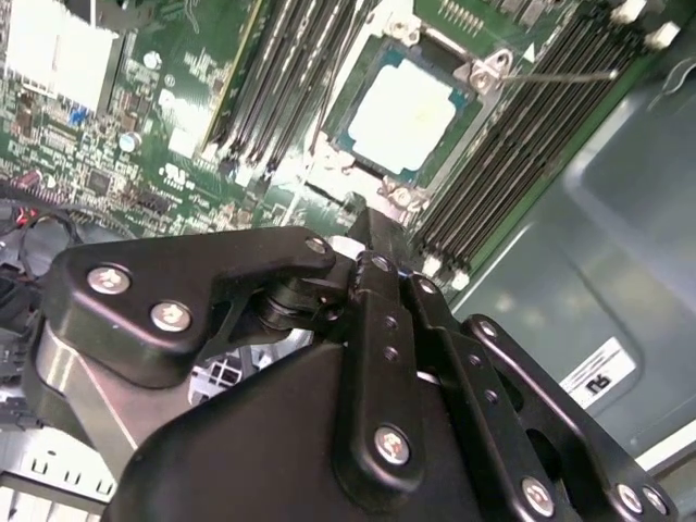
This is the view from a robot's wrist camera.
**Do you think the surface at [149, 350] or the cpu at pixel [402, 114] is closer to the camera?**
the surface at [149, 350]

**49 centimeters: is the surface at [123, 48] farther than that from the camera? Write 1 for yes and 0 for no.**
0

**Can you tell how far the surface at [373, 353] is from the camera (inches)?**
3.1 inches

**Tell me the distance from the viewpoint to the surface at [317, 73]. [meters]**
0.211 meters

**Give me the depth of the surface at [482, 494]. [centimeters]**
6.9 centimeters

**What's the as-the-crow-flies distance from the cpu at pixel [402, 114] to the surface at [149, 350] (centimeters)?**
18.2 centimeters

